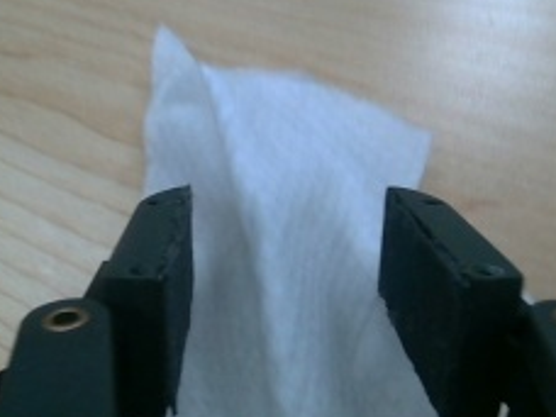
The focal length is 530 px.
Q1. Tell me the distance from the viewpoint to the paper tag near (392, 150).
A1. I can't spot any paper tag.

Q2. Point to a crumpled white tissue, then give the depth in centimeters.
A2. (279, 149), 12.2 centimeters

Q3. ok so the spot at (154, 320) and the spot at (420, 201), which one is further away from the camera in this shot
A3. the spot at (420, 201)

